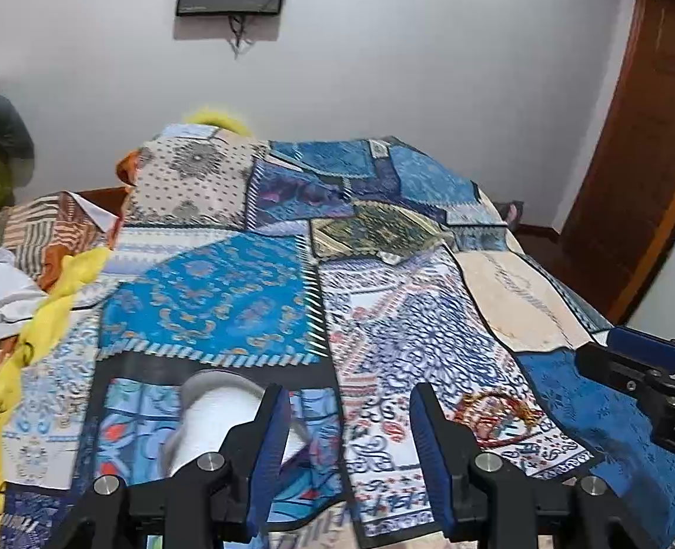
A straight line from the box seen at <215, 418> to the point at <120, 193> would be 845 mm long.
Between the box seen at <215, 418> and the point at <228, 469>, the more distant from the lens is the box seen at <215, 418>.
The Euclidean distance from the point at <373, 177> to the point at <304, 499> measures 723 mm.
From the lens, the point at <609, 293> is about 1596 mm away.
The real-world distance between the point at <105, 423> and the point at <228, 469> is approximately 223 mm.
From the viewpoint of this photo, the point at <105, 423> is 218 mm away.
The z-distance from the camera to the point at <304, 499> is 203 mm.
